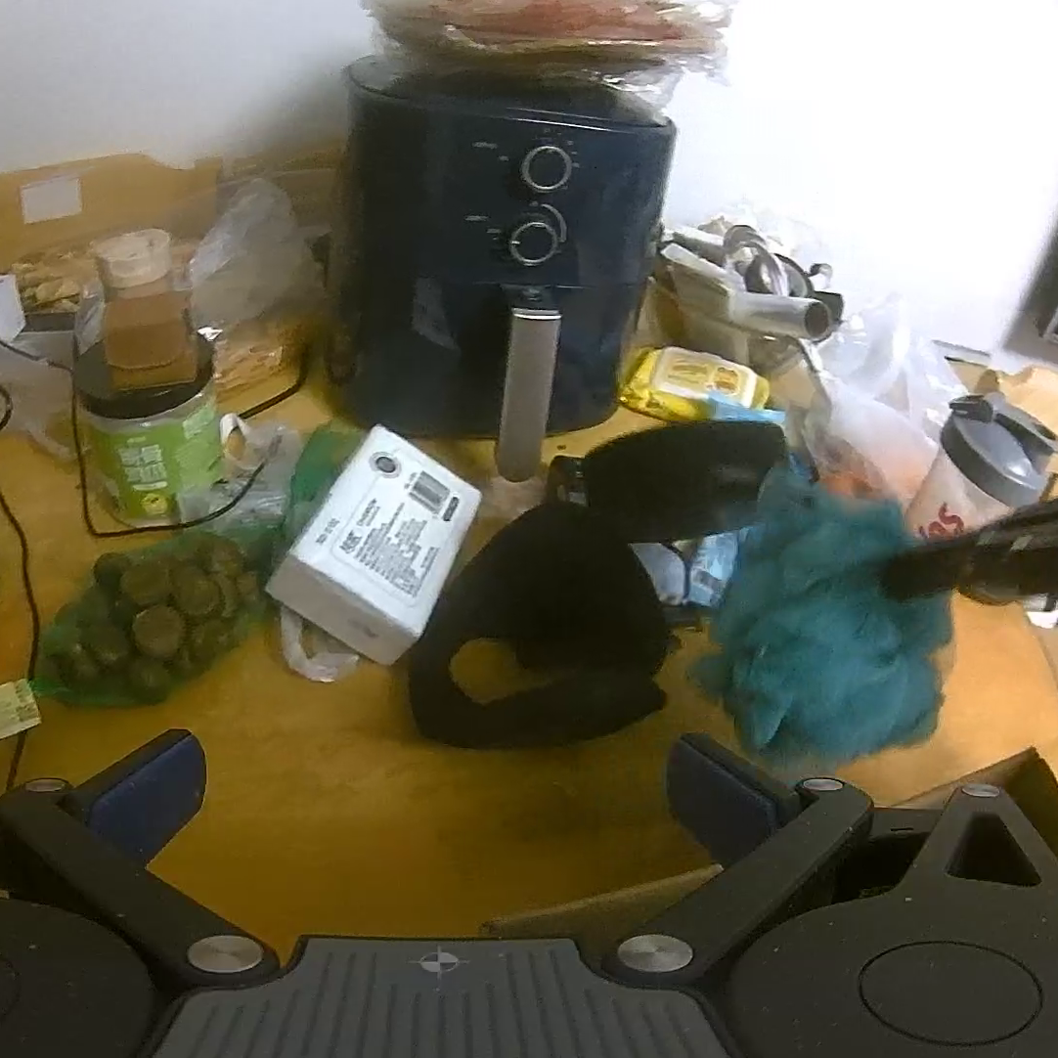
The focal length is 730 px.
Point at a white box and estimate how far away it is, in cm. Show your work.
Pixel: (371, 561)
Edge pixels: (320, 506), (441, 588)
Apparent size = √((441 − 320)² + (588 − 506)²) = 146 px
Actual size ≈ 8.2 cm
Distance = focal length × actual size / apparent size = 730 × 8.2 / 146 = 41.0 cm
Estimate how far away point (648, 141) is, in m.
0.403
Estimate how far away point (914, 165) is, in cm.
74.1
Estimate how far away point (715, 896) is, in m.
0.067
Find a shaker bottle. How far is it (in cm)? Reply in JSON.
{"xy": [994, 451], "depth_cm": 36.7}
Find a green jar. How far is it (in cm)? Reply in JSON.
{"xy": [153, 442], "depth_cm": 42.5}
